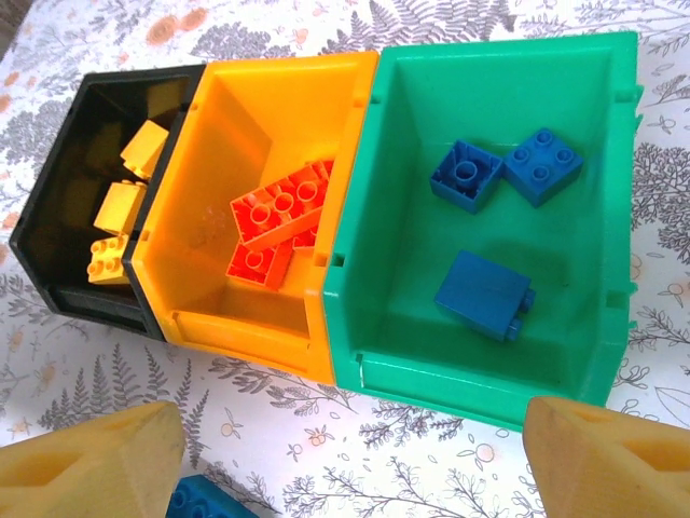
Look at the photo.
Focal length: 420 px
A tray lid slides in from the camera's right side. Which is hidden last: the blue brick at (485, 294) or the square yellow brick at (140, 155)?
A: the blue brick
B: the square yellow brick
B
If the square yellow brick at (140, 155) were shoved sideways into the blue brick at (485, 294), which side of the square yellow brick at (140, 155) would take the hit, right or left, as the camera sees it?
A: right
B: left
A
Someone says the square yellow brick at (140, 155) is farther from the camera than the blue brick at (485, 294). Are they right?
A: no
B: yes
B
